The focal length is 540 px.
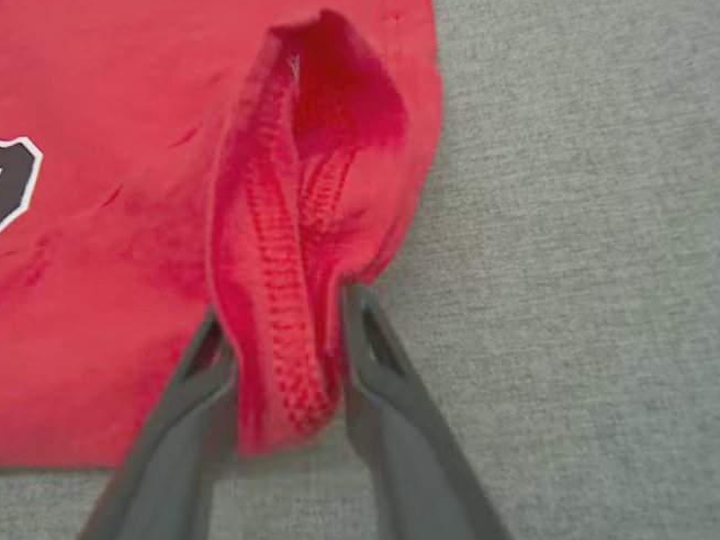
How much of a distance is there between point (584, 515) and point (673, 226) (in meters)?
0.071

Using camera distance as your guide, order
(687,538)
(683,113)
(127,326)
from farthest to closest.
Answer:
(683,113), (127,326), (687,538)

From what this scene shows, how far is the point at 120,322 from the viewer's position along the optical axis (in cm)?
13.4

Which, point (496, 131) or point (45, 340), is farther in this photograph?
point (496, 131)

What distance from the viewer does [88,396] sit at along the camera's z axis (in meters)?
0.124

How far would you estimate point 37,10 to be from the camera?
219mm

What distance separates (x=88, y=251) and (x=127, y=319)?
0.091ft

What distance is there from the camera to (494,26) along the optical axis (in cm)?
18.3

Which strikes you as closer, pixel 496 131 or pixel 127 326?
pixel 127 326

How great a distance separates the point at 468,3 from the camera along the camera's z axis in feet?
0.627

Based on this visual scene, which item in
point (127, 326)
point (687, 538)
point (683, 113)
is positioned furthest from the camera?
point (683, 113)

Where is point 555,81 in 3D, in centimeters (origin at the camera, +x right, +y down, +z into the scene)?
(5.7, -5.5, 16.7)

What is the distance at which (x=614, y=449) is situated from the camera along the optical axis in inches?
4.72

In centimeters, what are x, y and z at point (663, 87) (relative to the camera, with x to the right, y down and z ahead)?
(8.3, -5.0, 16.1)

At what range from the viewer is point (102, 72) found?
187 millimetres

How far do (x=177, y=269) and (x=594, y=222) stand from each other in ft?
0.344

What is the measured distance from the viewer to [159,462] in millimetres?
66

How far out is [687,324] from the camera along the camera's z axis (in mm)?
130

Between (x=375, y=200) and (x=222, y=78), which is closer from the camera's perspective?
(x=375, y=200)

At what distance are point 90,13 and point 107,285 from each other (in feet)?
0.444

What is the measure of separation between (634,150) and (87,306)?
15.1 cm

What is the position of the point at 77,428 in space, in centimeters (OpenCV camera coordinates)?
(-6.9, 3.9, 12.5)

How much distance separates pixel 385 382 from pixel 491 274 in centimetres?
7.0
